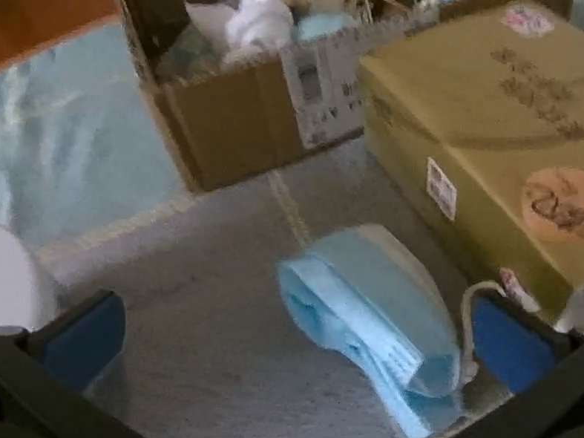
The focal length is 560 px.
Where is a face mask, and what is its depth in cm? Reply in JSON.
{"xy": [373, 321], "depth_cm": 16.2}
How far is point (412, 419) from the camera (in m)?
0.15
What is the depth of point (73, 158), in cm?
29.8
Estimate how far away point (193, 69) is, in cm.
29.3
